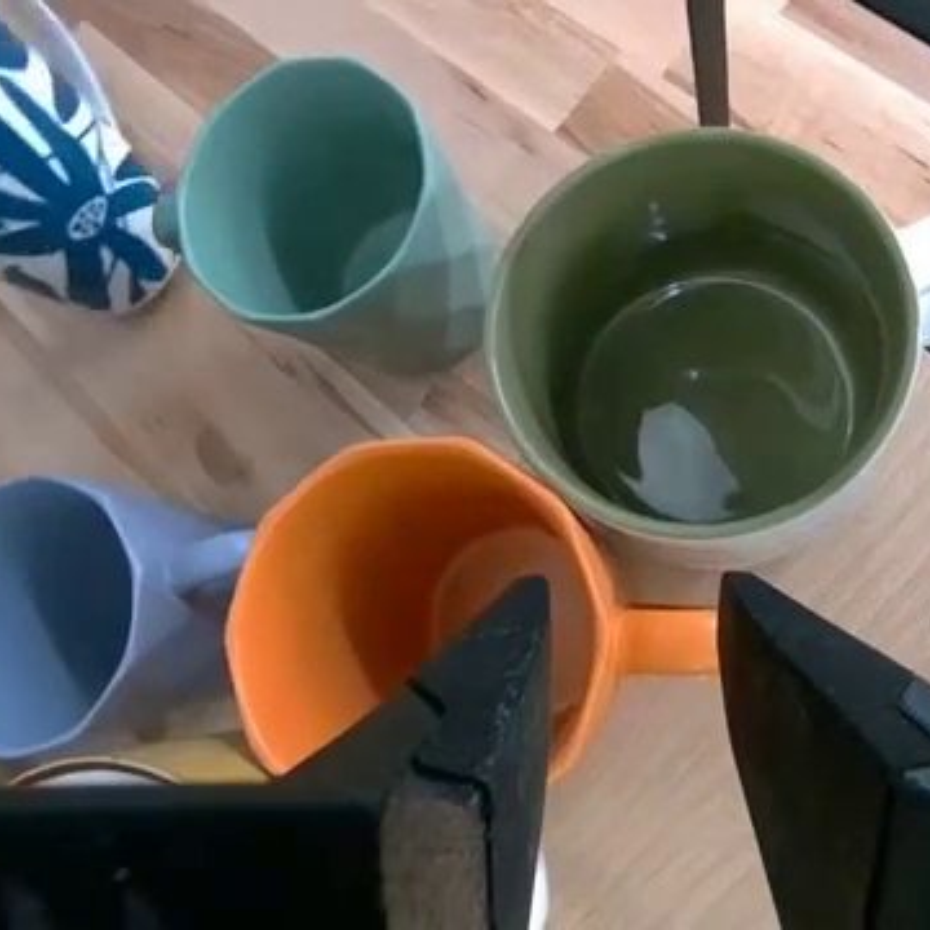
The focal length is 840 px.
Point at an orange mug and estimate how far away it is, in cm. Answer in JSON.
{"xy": [417, 525], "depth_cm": 23.4}
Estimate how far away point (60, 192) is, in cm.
31.5
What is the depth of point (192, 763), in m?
0.173
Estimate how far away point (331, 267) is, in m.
0.342
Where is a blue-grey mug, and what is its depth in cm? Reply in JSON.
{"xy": [76, 572], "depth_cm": 32.1}
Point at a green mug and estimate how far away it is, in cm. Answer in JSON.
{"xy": [319, 220], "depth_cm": 32.5}
